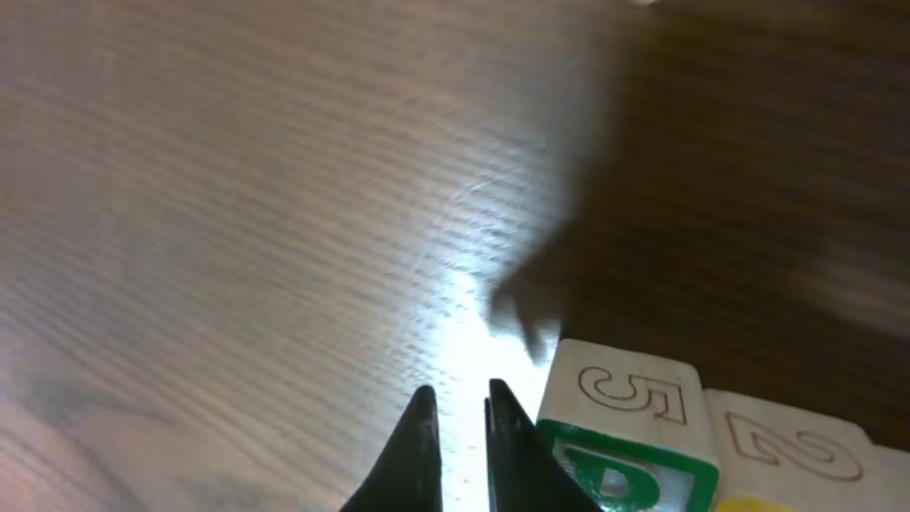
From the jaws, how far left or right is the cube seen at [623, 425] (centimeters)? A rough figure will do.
3 cm to the right or so.
